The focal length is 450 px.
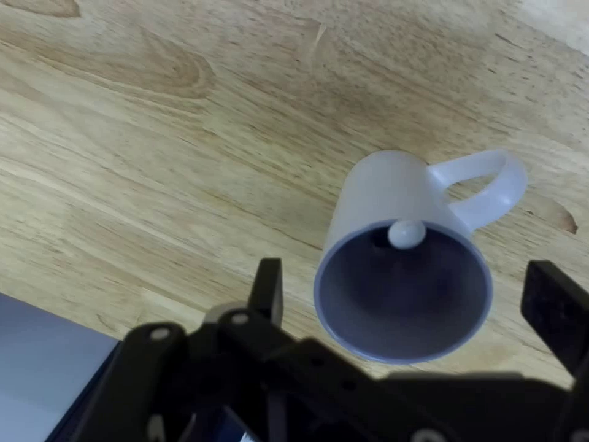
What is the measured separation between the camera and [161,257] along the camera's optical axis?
1.257 feet

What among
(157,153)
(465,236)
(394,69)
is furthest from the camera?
(157,153)

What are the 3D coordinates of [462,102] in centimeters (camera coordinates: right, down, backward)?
(11.1, -7.8, -29.0)

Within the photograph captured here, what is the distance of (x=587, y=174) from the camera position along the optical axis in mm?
297

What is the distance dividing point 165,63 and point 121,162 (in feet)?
0.281

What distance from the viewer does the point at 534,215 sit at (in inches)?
12.42

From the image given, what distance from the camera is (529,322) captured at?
5.92 inches

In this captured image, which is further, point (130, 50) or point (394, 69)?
point (130, 50)

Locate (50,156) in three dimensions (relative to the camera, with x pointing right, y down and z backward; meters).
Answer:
(-0.186, -0.049, -0.356)

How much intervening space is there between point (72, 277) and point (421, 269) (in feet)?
1.001

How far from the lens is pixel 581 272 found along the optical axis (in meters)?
0.329

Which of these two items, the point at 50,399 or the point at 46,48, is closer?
the point at 46,48

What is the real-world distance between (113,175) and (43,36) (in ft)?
0.337

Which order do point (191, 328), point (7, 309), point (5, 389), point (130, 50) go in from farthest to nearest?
1. point (7, 309)
2. point (5, 389)
3. point (191, 328)
4. point (130, 50)

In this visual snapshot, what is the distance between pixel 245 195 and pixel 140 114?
9.4cm

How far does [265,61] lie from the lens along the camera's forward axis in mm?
299

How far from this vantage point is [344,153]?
1.042ft

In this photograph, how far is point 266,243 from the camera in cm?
36.1

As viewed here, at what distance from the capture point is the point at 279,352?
0.311 ft

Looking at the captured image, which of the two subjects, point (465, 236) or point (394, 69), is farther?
point (394, 69)

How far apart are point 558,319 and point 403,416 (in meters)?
0.085

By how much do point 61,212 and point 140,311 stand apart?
108 mm

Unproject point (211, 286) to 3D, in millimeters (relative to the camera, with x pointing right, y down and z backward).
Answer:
(-70, 56, -388)
